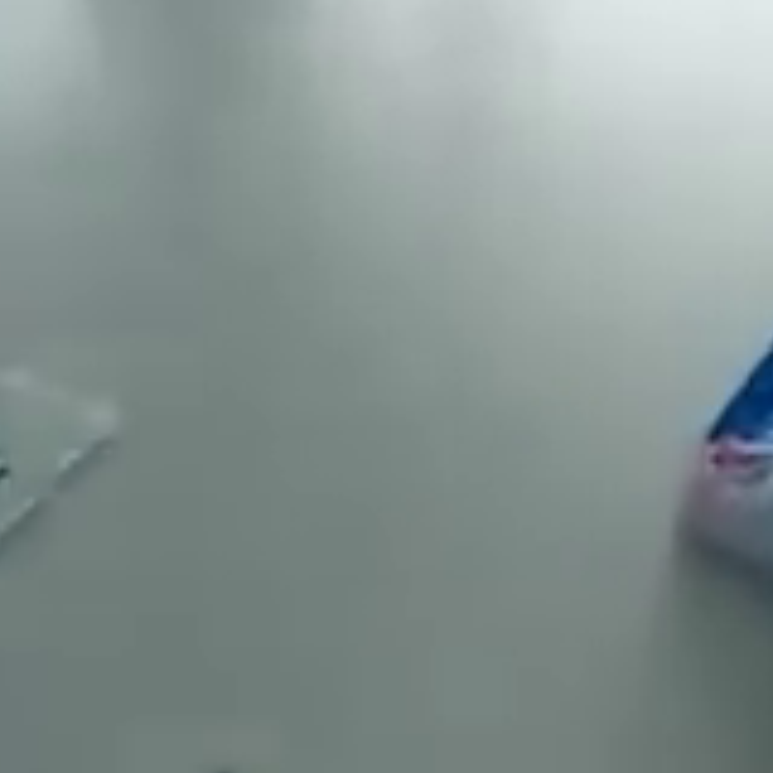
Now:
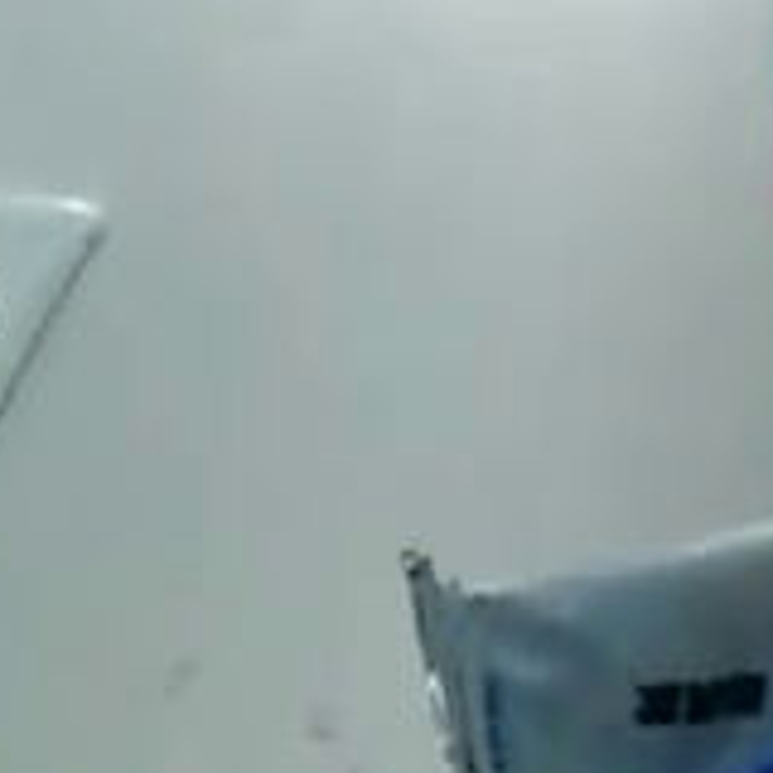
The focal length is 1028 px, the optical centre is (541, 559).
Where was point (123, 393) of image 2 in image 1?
[84, 574]
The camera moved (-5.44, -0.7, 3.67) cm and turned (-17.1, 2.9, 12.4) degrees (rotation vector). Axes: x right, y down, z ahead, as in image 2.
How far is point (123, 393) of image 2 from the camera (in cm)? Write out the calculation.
In image 1: (84, 574)
Lens distortion: too large to triangulate
Depth ≈ 24.6 cm
